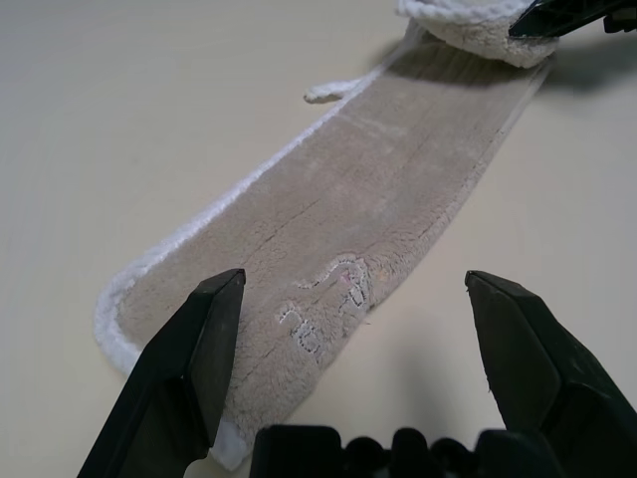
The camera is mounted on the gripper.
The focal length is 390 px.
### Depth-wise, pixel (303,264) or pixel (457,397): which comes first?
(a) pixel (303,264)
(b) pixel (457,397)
b

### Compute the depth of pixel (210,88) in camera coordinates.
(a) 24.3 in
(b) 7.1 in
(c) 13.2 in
c

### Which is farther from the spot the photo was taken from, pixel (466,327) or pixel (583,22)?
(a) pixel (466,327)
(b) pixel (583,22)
b

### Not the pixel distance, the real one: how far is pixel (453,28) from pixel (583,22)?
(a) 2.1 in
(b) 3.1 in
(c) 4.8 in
b

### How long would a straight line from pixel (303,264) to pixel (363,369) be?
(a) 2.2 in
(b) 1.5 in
a

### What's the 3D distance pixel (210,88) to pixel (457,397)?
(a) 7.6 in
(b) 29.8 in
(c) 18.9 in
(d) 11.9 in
d

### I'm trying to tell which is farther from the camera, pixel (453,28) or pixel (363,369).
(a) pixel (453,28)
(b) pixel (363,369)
a

